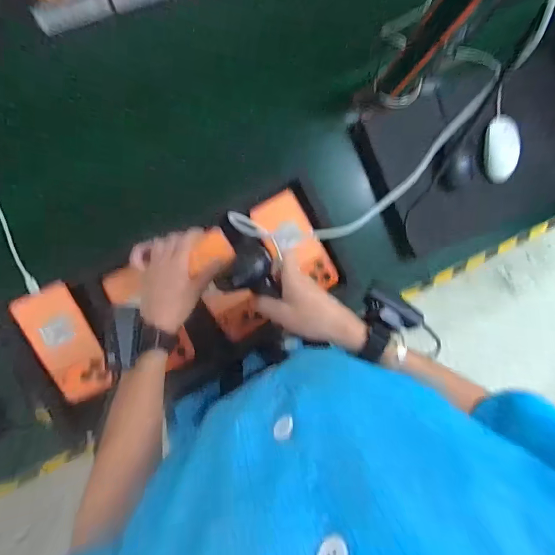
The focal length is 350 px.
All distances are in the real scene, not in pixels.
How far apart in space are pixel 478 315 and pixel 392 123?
132.3 centimetres

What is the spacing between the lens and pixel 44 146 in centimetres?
42.8

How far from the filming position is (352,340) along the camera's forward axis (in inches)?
15.42

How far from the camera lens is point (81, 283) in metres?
0.50

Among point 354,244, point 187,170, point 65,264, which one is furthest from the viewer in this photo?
point 354,244

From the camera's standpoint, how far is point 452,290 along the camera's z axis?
169.7cm

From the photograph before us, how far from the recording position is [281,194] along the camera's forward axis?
0.54m

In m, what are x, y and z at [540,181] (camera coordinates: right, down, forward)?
(0.592, -0.217, 0.738)

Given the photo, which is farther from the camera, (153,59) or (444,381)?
(153,59)

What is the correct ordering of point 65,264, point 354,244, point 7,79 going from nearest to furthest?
point 7,79 → point 65,264 → point 354,244

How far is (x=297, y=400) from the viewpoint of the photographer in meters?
0.33

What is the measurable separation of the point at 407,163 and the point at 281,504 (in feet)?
1.88

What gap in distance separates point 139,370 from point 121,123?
1.054 ft

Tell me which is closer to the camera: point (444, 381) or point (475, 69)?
point (444, 381)

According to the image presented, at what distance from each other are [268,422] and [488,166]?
24.10 inches

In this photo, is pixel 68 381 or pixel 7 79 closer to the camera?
pixel 7 79

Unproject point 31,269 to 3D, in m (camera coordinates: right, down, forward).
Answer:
(-0.327, -0.014, 0.481)

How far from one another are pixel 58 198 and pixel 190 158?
193mm

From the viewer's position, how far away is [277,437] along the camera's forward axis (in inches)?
11.84

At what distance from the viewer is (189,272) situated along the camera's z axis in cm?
47.8

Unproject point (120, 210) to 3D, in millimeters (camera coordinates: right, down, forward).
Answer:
(-223, -98, 497)

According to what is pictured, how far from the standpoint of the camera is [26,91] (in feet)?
1.28

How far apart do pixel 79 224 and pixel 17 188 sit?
8.1 cm
